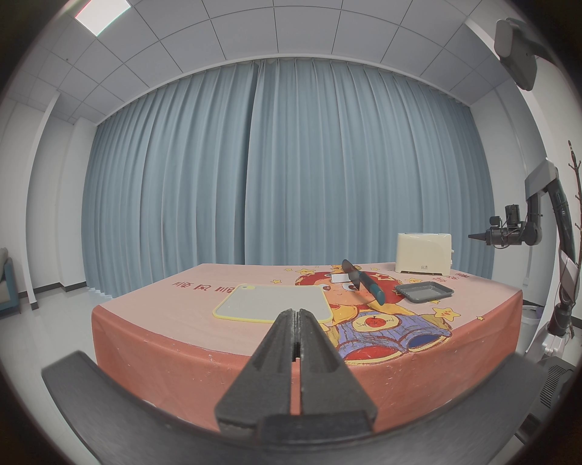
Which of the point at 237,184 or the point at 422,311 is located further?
the point at 237,184

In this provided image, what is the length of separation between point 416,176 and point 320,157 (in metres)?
0.973

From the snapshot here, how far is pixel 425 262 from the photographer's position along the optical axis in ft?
1.567

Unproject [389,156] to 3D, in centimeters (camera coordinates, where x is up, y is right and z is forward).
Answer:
(68.9, 90.7, 122.6)

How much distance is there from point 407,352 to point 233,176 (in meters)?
1.384

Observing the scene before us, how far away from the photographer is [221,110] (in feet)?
4.018

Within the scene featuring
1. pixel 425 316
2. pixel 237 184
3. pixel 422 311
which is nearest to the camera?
pixel 425 316

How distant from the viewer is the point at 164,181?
1.246 meters

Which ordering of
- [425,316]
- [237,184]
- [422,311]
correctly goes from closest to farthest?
[425,316]
[422,311]
[237,184]

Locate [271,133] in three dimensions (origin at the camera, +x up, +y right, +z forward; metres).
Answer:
(0.855, -0.168, 1.229)

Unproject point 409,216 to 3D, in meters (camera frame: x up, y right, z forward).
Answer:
(0.144, 1.090, 1.242)

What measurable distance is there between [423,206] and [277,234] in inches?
55.24

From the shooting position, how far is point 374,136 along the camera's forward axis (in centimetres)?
122.6

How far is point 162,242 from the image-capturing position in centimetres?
124.6

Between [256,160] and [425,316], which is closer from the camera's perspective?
[425,316]

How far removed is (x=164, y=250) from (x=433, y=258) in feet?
6.284

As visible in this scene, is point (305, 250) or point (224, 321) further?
point (305, 250)

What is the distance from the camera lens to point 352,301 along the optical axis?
1.157ft

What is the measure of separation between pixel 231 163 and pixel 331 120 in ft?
3.218

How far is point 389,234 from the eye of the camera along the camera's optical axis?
123.7 centimetres

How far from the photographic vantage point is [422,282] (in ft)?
1.248

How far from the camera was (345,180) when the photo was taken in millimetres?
1226

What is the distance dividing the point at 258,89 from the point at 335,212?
1.421 metres
